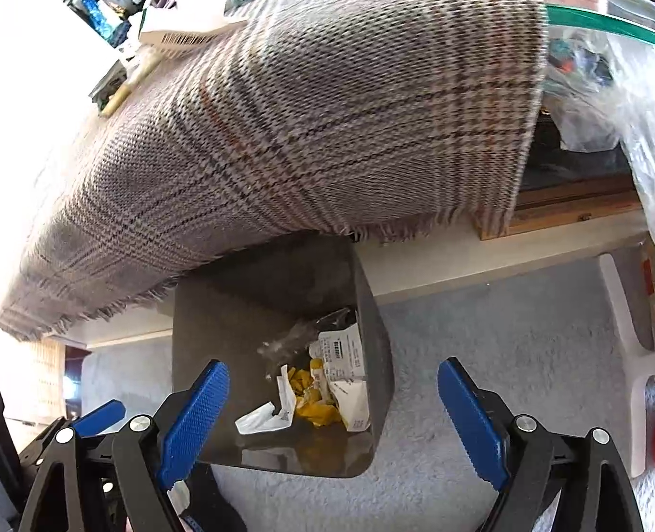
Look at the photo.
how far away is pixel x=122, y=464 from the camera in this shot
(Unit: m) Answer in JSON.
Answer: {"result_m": 0.047}
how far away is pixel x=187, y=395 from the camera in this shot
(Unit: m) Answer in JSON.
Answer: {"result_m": 0.081}
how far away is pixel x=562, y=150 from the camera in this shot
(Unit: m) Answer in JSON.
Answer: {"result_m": 0.204}
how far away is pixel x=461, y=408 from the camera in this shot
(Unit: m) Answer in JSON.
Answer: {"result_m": 0.082}
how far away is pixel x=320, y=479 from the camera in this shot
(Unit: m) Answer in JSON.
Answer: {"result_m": 0.364}
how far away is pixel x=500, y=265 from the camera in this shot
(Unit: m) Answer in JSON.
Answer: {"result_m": 0.357}
